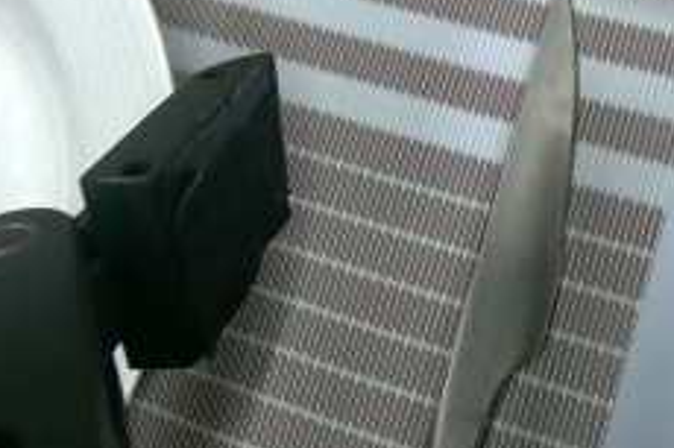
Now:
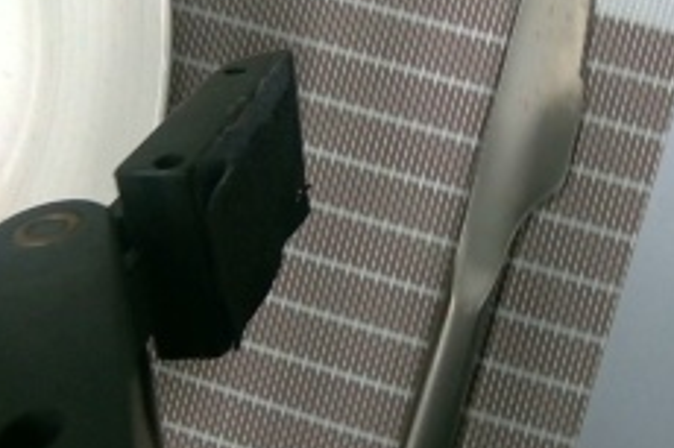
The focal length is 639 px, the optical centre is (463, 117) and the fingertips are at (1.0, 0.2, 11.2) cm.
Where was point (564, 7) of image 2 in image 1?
[542, 177]
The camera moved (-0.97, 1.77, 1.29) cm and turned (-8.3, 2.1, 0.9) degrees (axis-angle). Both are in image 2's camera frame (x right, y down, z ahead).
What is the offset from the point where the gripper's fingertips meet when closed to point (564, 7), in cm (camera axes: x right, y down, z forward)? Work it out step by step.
Same point in image 1: (542, 177)
Lens distortion: small
Corrected for the turn = (542, 177) rotated by (8.3, -2.1, -0.9) degrees = (518, 83)
Parallax in y = 83 - 7 = 76 px
Pixels from centre = 83 - 117 = -34 px
Depth = (focal length · move down - pixels from centre · move ahead) / parallax = (639 · 1.77 - (-34) · 1.29) / 76 = (1131.03 - (-43.86)) / 76 = 1174.89 / 76 = 15.5 cm
Right of the camera = (x - centre x) · depth / focal length = (564 - 463) · 15.5 / 639 = 2.4 cm
Down from the camera = (y - centre y) · depth / focal length = (7 - 117) · 15.5 / 639 = -2.7 cm
Offset = (right, down, depth) - fingertips = (2.4, -2.7, 15.5) - (1.0, 0.2, 11.2) = (1.4, -2.9, 4.3) cm
Would the fingertips close on that exact spot? no
